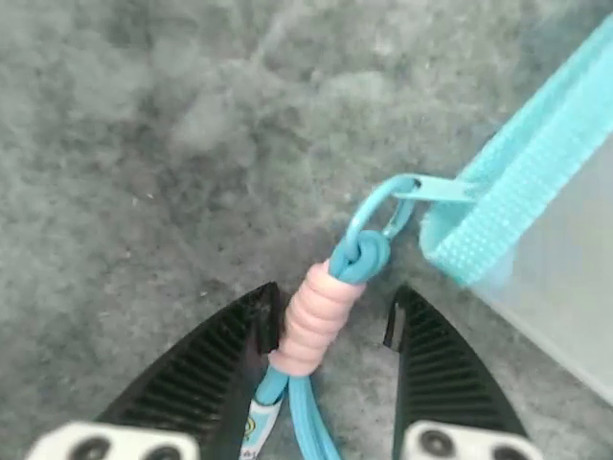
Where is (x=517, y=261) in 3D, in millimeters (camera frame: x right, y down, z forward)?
(60, 9, 129)

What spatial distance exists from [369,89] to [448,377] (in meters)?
0.074

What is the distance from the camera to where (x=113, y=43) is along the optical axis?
0.369 feet

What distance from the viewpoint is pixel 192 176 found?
12.4cm

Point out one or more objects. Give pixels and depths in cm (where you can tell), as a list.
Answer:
- pink bead [317, 322]: 12.7 cm
- zipper cord [370, 254]

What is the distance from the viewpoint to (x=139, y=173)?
0.407 feet

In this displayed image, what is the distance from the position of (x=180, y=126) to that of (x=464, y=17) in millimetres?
79

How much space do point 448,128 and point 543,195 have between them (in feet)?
0.099

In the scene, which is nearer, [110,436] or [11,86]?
[110,436]

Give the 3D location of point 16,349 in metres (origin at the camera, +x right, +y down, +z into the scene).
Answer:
(-0.100, 0.040, 0.144)

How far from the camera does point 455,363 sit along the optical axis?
0.098 meters

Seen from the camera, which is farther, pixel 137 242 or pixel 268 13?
pixel 137 242

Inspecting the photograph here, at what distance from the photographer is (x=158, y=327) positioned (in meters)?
0.140

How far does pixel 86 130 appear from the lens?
0.120 meters

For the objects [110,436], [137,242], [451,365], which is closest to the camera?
[110,436]

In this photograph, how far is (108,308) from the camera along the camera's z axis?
138mm

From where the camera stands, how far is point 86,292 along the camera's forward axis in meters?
0.137

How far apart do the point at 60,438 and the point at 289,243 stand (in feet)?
0.246
